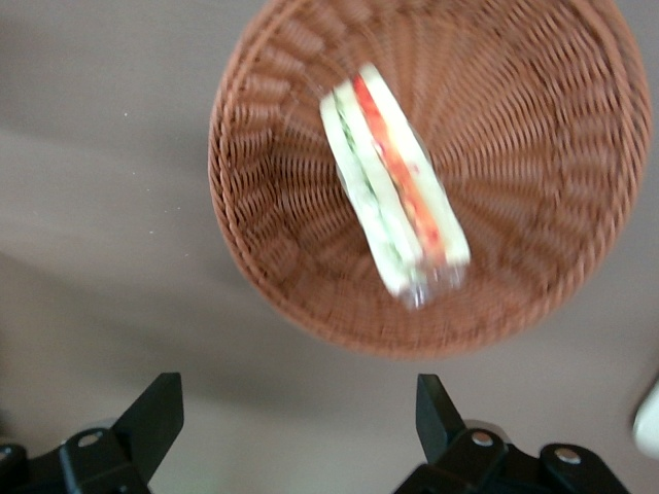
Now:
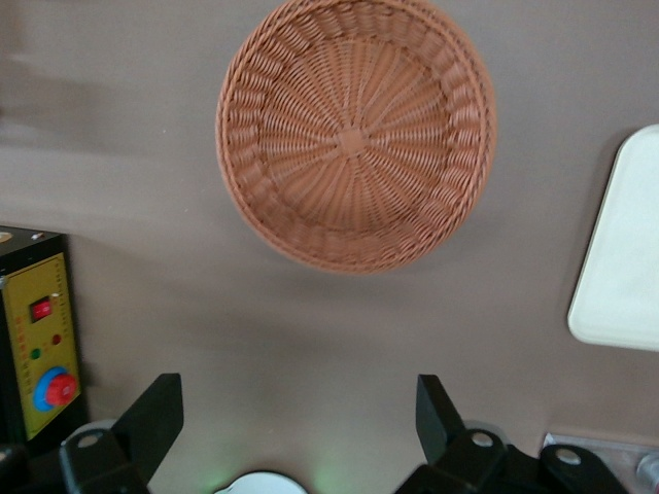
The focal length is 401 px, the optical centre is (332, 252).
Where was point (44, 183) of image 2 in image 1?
out of view
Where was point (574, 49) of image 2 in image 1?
out of view
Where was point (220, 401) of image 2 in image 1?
[179, 468]
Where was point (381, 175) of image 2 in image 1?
hidden
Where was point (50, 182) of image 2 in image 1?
out of view
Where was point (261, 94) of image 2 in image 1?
[284, 82]
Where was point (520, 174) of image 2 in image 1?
[627, 243]
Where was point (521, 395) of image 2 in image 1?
hidden
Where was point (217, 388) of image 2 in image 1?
[176, 453]
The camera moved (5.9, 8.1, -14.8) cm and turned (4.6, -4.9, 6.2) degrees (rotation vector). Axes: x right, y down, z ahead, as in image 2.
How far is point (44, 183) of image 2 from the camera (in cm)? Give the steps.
In image 1: out of view, so can't triangulate
Estimated depth ≈ 52.4 cm
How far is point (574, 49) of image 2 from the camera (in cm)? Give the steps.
In image 1: out of view, so can't triangulate
Estimated depth ≈ 42.1 cm
